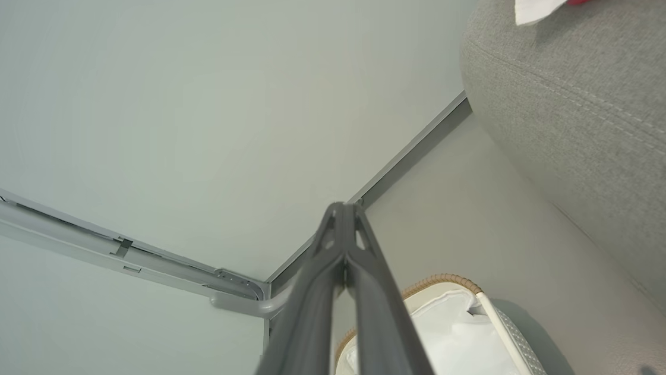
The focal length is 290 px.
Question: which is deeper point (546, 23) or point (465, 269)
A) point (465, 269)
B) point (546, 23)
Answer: A) point (465, 269)

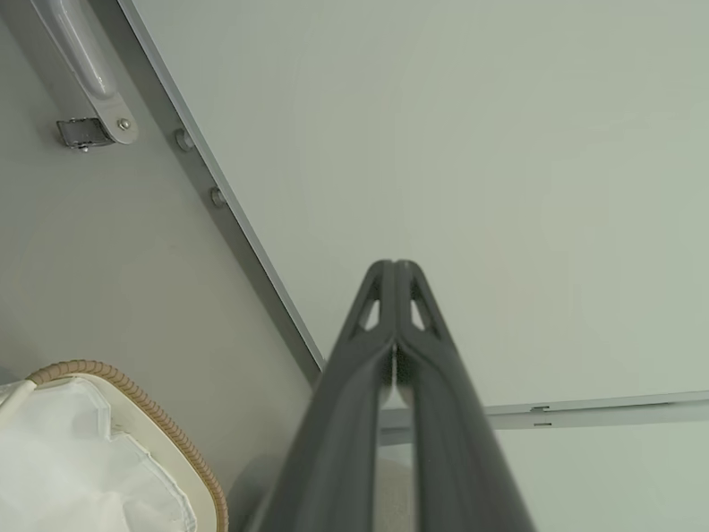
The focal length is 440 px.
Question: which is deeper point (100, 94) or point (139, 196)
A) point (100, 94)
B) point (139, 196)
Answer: B) point (139, 196)

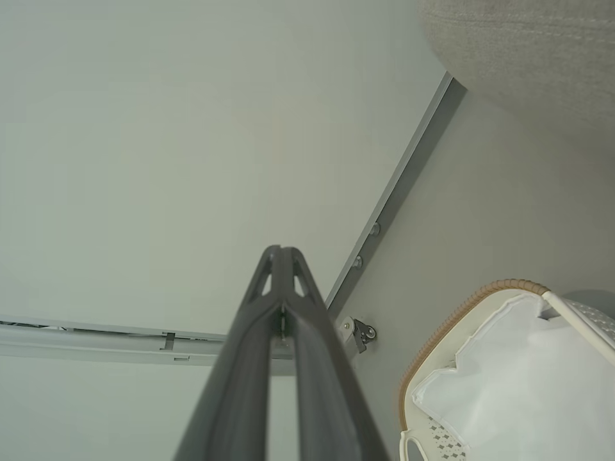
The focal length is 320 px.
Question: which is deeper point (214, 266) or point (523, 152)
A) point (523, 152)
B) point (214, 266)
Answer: B) point (214, 266)

